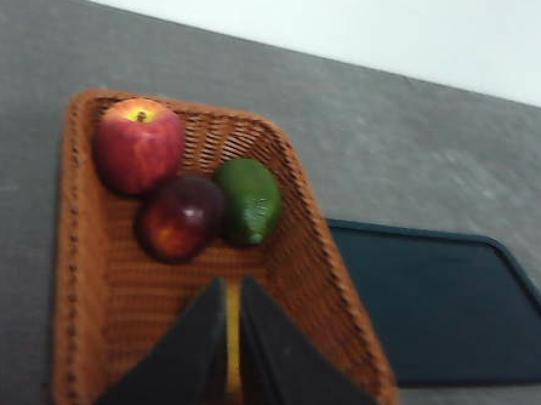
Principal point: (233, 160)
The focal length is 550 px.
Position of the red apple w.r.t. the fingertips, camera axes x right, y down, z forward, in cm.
(-7.2, -4.2, 28.1)
